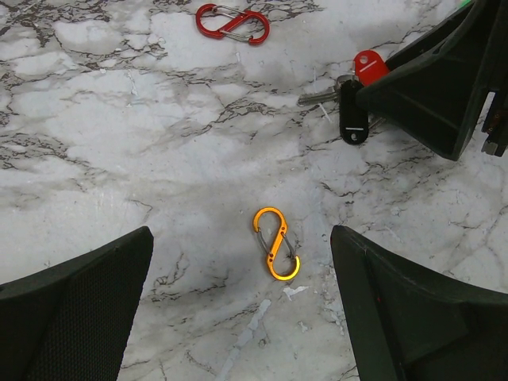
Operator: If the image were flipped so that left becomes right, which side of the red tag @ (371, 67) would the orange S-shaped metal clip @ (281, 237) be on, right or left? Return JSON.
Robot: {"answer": "right"}
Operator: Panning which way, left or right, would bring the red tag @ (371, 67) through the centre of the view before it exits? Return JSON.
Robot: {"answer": "right"}
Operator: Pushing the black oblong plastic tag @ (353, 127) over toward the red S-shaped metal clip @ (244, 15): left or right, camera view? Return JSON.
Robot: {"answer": "left"}
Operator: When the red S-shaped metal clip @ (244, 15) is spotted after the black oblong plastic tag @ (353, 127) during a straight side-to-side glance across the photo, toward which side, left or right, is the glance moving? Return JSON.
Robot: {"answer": "left"}
